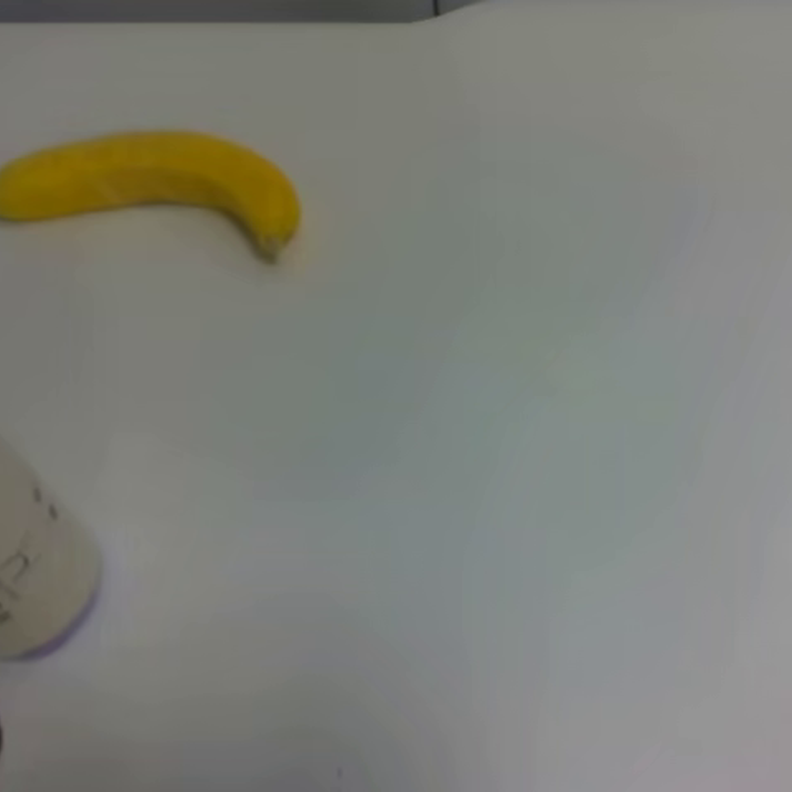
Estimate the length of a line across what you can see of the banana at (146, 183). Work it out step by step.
True size ≈ 15.7 cm
Opposite edges: (9, 163), (300, 206)
Apparent size = √((300 - 9)² + (206 - 163)²) = 294 px
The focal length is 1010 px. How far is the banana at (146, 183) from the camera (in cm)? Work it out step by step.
Distance = focal length · true size / apparent size = 1010 · 15.7 / 294 = 53.9 cm
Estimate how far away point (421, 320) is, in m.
0.475
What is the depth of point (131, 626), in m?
0.398
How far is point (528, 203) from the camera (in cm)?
51.5
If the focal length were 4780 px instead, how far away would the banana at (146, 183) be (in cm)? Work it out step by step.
Distance = focal length · true size / apparent size = 4780 · 15.7 / 294 = 255.3 cm
